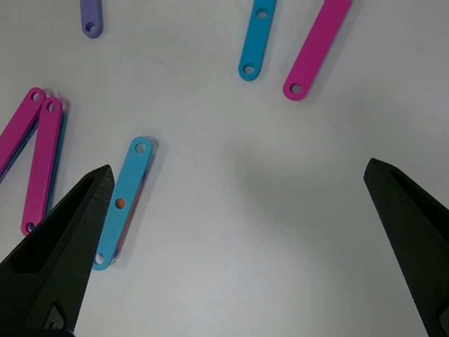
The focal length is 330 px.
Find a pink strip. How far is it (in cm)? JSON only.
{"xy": [331, 15], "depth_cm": 26.3}
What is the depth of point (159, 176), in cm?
28.8
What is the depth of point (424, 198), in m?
0.097
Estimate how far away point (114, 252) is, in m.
0.277
